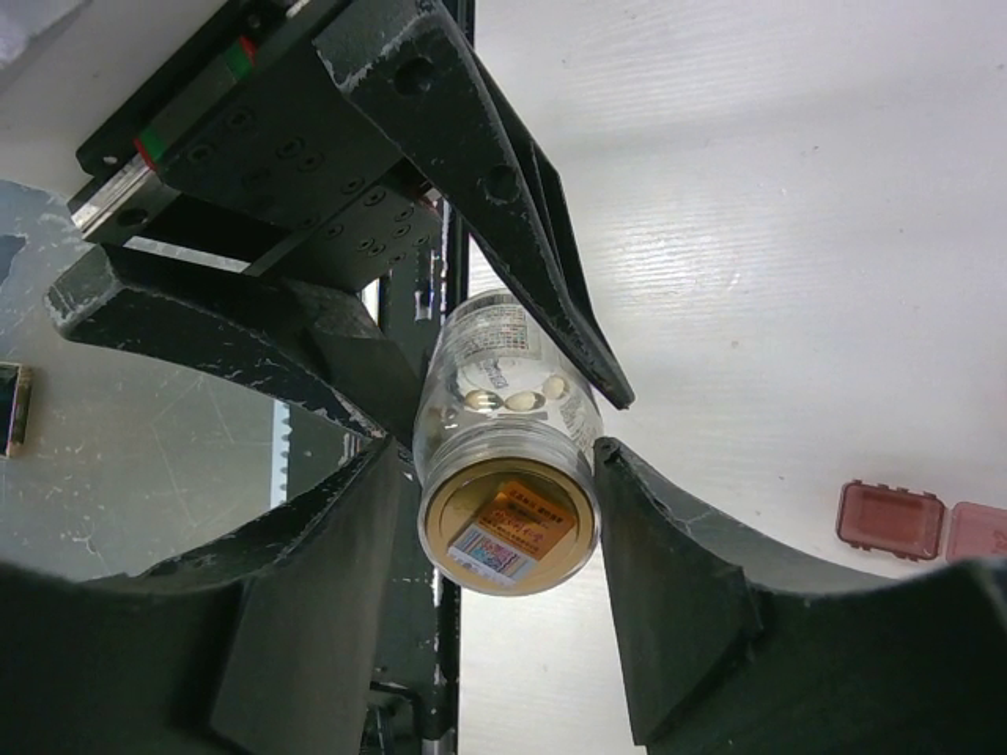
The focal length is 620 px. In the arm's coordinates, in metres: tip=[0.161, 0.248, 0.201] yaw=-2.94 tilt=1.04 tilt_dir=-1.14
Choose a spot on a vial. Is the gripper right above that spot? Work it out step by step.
Vial: at (509, 420)
Where the gripper would land: (495, 448)
Error right in the picture ≈ 0.008 m
Error up in the picture ≈ 0.006 m
Picture right, in the arm's axes = (cos(yaw), sin(yaw)) = (cos(-2.94), sin(-2.94)) = (-0.980, -0.200)
Picture up, in the arm's axes = (-sin(yaw), cos(yaw)) = (0.200, -0.980)
Move = error right · picture right + error up · picture up = 0.008 · (-0.980, -0.200) + 0.006 · (0.200, -0.980) = (-0.007, -0.007) m
Target = tip + move = (0.161, 0.248) + (-0.007, -0.007) = (0.154, 0.241) m
Length of the move = √((-0.007)² + (-0.007)²) = 0.010 m
Lined up (within 0.02 m)? 0.010 < 0.02, so yes
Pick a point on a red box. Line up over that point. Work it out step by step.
Red box: at (889, 519)
Where the gripper would land: (495, 448)
Error right in the picture ≈ 0.117 m
Error up in the picture ≈ -0.031 m
Picture right, in the arm's axes = (cos(yaw), sin(yaw)) = (cos(-2.94), sin(-2.94)) = (-0.980, -0.200)
Picture up, in the arm's axes = (-sin(yaw), cos(yaw)) = (0.200, -0.980)
Move = error right · picture right + error up · picture up = 0.117 · (-0.980, -0.200) + (-0.031) · (0.200, -0.980) = (-0.121, 0.007) m
Target = tip + move = (0.161, 0.248) + (-0.121, 0.007) = (0.040, 0.255) m
Length of the move = √((-0.121)² + 0.007²) = 0.121 m
Already lined up (within 0.02 m)? 0.121 ≥ 0.02, so no
